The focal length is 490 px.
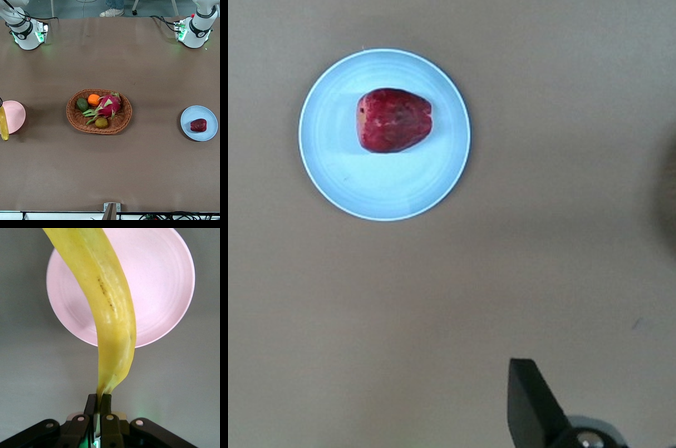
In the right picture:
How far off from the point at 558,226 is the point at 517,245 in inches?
2.22

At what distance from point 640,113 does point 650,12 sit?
11.5 centimetres

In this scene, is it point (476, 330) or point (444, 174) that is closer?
point (444, 174)

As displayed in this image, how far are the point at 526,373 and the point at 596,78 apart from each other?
516 mm

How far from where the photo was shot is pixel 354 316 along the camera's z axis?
63.7 centimetres

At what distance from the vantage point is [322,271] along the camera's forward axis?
617 mm

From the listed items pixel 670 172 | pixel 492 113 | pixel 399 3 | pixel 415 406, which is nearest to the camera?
pixel 399 3

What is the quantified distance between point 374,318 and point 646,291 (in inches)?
14.02

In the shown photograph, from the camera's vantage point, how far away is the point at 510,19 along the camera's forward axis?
0.56 meters

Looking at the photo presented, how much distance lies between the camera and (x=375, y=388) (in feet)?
2.19

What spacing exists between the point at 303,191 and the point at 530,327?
1.130 ft

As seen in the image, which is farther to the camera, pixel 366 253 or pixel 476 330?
pixel 476 330

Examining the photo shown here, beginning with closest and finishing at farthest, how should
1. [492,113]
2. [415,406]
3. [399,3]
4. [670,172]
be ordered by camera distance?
[399,3], [492,113], [670,172], [415,406]

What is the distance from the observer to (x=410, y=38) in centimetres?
55.3

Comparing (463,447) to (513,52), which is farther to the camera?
(463,447)

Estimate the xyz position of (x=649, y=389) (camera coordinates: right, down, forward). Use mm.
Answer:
(266, 225, 705)

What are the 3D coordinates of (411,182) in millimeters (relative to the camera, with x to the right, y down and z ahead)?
(-50, -50, 588)

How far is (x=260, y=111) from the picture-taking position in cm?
55.7

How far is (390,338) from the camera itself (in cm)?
65.0

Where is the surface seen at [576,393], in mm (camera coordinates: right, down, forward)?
(167, 231, 696)

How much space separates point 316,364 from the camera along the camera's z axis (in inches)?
25.60

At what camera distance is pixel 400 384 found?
669 mm

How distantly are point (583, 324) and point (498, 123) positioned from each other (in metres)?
0.29
